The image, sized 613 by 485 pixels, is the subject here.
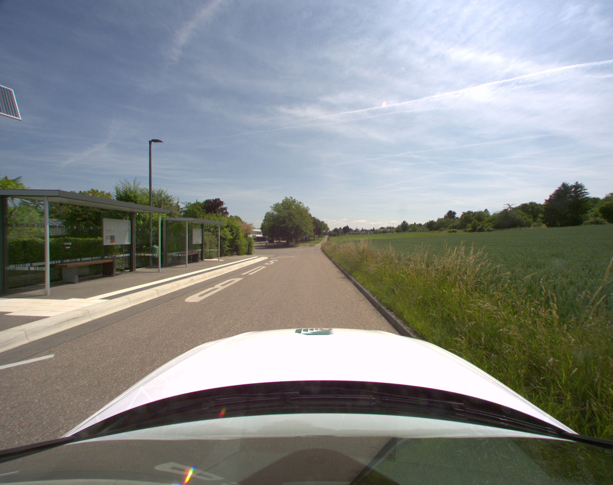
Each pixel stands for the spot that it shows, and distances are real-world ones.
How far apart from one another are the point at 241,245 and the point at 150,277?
1630 centimetres

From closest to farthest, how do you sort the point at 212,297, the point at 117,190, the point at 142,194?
1. the point at 212,297
2. the point at 117,190
3. the point at 142,194

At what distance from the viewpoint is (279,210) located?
3125 inches

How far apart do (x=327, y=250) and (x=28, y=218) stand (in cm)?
2147

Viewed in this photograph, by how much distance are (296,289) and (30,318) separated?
5.59m

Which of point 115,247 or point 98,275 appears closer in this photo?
point 98,275

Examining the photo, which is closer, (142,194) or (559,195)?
(142,194)

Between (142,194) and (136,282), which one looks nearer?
(136,282)

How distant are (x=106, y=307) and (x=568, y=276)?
8299mm

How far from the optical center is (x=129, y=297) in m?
5.67

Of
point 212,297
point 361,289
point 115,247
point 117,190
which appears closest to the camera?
point 212,297

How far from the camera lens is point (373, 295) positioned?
19.5 ft

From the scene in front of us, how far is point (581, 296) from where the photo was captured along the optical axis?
7.98 feet

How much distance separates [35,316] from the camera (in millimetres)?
4166

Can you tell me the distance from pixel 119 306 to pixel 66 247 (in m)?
3.82

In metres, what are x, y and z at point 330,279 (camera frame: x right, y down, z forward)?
(0.77, 1.50, 9.11)

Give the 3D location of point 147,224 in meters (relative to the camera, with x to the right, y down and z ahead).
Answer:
(-8.00, -0.80, 11.27)

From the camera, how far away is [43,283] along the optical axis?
22.7 feet

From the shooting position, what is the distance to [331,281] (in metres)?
8.61

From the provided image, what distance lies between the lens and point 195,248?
50.3 feet

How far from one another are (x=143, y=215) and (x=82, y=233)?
2543 millimetres

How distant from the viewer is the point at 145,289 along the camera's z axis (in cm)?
660

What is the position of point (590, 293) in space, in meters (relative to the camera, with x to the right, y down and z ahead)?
(3.31, 0.61, 2.72)
